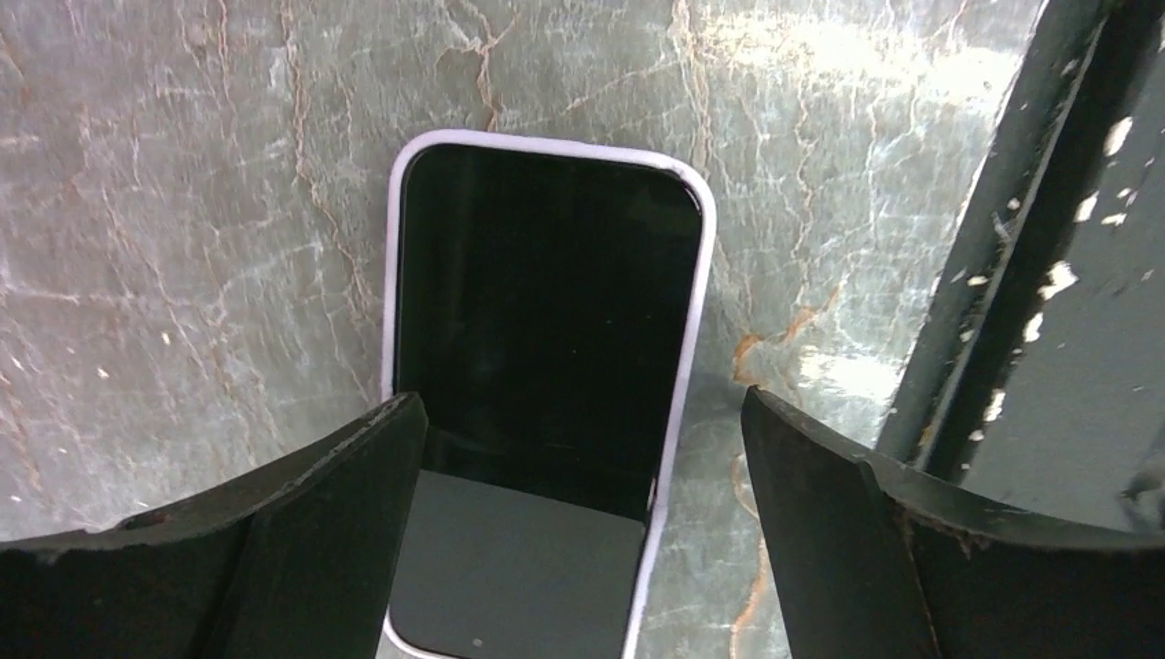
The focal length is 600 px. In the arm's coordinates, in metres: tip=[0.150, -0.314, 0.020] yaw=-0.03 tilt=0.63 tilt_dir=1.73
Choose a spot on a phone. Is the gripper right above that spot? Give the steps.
Phone: pixel (551, 232)
Spot straight below the gripper: (585, 404)
Offset right in the image ≈ -0.008 m
Offset up in the image ≈ 0.043 m
Image right, in the arm's axes = (cos(yaw), sin(yaw)) = (cos(-0.03), sin(-0.03)) = (1.000, -0.030)
Image up, in the arm's axes = (-sin(yaw), cos(yaw)) = (0.030, 1.000)
Move = offset right × image right + offset up × image up = -0.008 × (1.000, -0.030) + 0.043 × (0.030, 1.000) = (-0.007, 0.043) m
Goal = tip + move = (0.150, -0.314) + (-0.007, 0.043) = (0.143, -0.271) m
Distance to move = √((-0.007)² + 0.043²) = 0.044 m
Lined up (within 0.02 m)? 0.044 ≥ 0.02, so no
